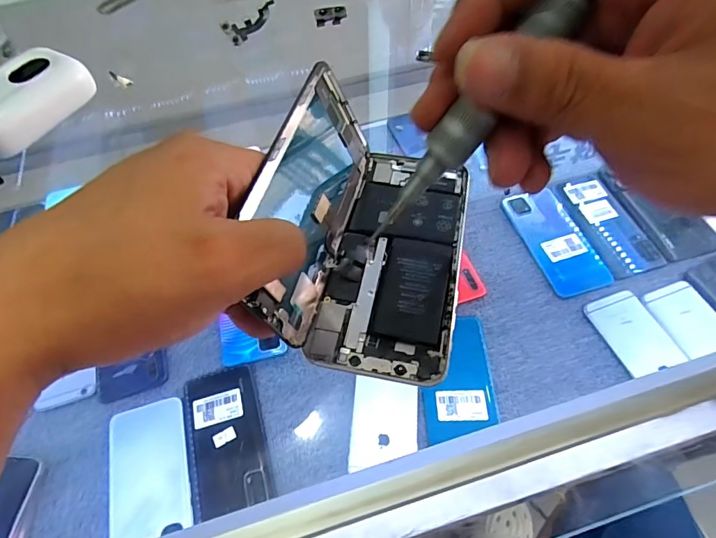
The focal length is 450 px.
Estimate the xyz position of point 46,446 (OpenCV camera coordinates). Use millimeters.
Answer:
(-318, 181, 464)

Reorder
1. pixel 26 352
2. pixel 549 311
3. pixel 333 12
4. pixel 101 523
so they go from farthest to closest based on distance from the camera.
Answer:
pixel 549 311
pixel 101 523
pixel 333 12
pixel 26 352

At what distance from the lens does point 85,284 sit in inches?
5.41

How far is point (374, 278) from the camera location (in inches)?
9.34

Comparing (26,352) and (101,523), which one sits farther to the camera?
(101,523)

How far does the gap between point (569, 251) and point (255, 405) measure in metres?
0.413

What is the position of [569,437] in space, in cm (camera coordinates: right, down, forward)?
(9.6, 7.6, 20.6)

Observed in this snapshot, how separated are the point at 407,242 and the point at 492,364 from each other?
30.0 centimetres

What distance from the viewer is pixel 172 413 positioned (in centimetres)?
47.8

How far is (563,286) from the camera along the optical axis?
539 millimetres

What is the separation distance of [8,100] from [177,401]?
1.037 ft

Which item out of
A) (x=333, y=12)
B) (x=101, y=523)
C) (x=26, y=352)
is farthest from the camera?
(x=101, y=523)

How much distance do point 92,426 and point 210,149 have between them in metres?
0.429

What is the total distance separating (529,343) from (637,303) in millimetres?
133

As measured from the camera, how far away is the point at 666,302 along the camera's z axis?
20.78 inches

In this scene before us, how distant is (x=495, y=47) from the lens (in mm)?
144

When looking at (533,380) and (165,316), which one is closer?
(165,316)

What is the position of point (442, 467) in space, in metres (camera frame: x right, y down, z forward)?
(0.036, 0.085, 0.195)

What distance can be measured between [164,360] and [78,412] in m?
0.101

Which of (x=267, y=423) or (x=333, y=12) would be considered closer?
(x=333, y=12)

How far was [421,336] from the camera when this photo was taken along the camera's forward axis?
22.0 cm

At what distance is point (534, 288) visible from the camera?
542 millimetres

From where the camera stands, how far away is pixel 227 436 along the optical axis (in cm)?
45.7
